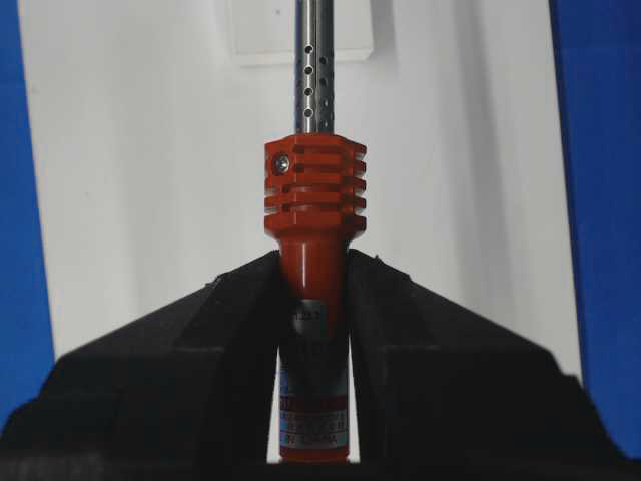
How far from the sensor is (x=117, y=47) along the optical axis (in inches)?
10.53

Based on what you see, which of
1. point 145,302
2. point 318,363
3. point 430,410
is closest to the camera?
point 430,410

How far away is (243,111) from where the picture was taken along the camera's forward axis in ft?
0.887

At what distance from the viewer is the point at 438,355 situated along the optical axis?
80mm

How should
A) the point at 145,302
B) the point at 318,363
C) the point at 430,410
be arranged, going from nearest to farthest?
the point at 430,410, the point at 318,363, the point at 145,302

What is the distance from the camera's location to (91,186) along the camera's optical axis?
0.870 feet

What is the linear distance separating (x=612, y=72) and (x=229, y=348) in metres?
0.266

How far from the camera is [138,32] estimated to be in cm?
26.8

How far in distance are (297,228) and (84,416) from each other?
8.1cm

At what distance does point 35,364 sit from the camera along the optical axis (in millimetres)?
267

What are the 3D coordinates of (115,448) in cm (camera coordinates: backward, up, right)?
(-6.4, -2.0, -2.0)

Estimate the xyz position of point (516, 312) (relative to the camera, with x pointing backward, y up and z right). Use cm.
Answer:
(-27.7, -2.6, 8.5)

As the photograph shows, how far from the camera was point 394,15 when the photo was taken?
0.276 meters

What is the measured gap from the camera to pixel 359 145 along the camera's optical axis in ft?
0.505

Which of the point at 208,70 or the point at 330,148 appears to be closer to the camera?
the point at 330,148

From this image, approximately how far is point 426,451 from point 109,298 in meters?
0.220

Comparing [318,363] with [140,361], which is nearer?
[140,361]

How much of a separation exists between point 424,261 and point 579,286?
7.1cm

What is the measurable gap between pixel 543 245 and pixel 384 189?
0.072 m

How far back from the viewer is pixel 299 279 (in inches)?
5.74

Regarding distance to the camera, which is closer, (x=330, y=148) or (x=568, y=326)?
(x=330, y=148)

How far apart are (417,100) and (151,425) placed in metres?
0.232

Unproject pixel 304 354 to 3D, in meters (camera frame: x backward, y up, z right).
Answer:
(-0.144, -0.023, -0.003)
